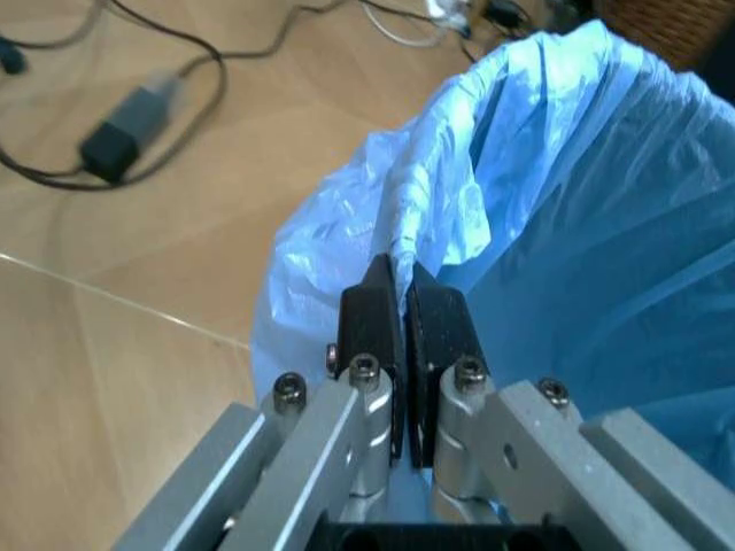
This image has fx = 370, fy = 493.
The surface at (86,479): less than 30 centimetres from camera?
no
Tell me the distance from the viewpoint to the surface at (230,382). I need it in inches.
17.0
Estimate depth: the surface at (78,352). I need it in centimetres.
40.7
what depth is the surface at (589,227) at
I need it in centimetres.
19.4
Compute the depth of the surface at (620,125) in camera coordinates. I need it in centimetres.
16.6
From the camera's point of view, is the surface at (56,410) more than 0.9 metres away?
no
